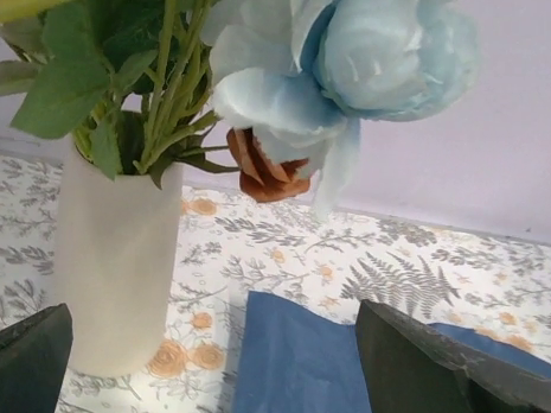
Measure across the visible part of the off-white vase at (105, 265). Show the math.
True size ≈ 8.4 cm
Edges: (55, 259), (172, 274)
Size in the image = √((172 − 55)² + (274 − 259)²) = 118 px
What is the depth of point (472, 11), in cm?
49.4
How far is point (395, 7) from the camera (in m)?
0.118
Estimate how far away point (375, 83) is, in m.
0.124
